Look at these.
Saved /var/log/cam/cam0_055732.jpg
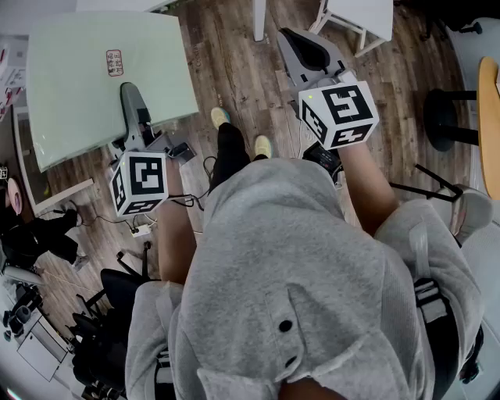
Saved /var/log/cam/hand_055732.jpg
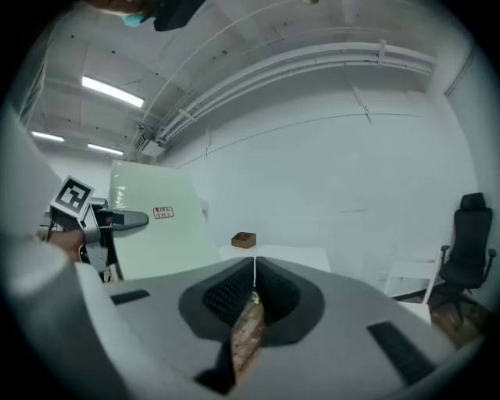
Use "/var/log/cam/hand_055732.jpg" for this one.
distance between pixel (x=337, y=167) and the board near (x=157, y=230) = 57 in
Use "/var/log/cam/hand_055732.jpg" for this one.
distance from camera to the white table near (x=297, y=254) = 33 in
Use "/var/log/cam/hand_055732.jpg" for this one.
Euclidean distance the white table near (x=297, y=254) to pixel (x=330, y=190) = 29 in
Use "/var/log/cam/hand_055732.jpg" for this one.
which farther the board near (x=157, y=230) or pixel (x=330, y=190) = pixel (x=330, y=190)
